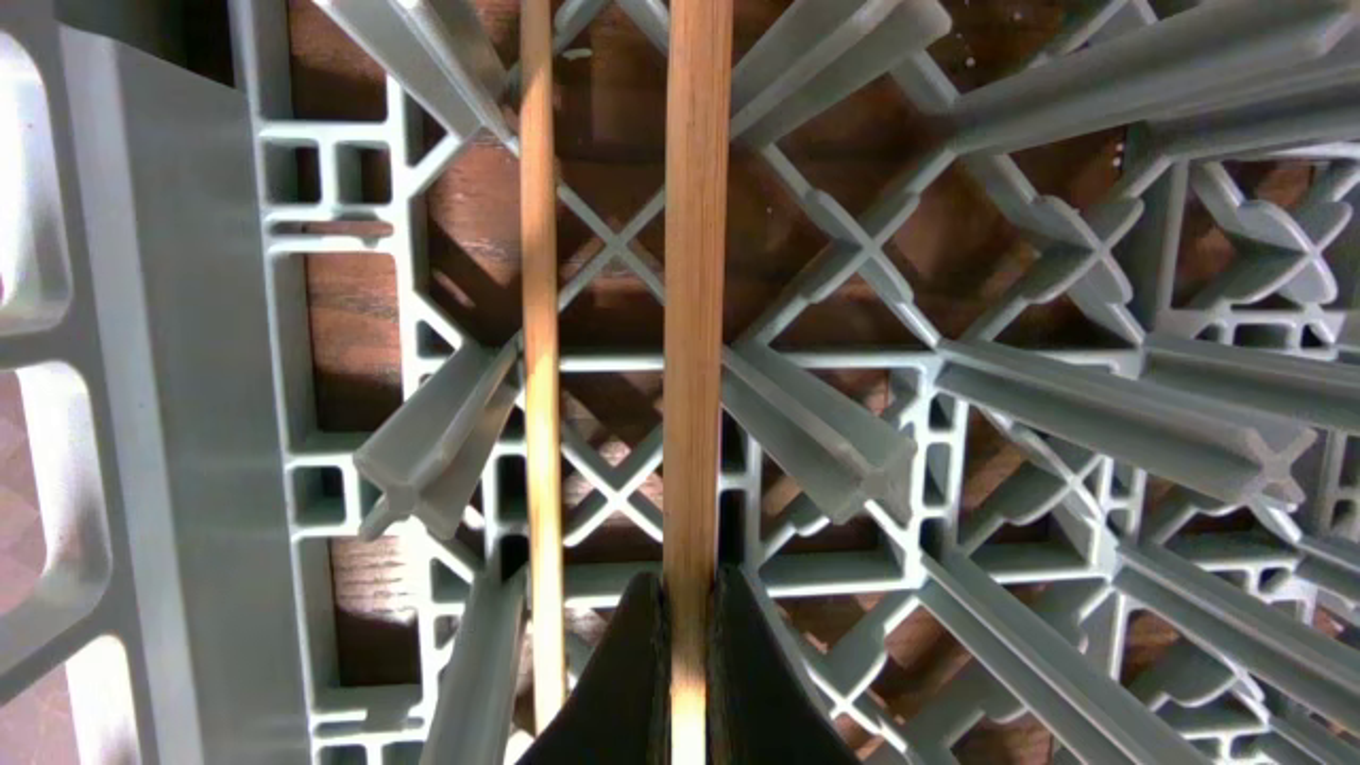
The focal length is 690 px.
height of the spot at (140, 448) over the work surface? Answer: approx. 0.054 m
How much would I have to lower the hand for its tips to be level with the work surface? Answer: approx. 0.076 m
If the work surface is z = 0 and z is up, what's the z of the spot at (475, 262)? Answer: approx. 0.000 m
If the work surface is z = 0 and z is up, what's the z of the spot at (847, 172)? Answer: approx. 0.000 m
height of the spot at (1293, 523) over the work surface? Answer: approx. 0.015 m
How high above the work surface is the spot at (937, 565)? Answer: approx. 0.018 m
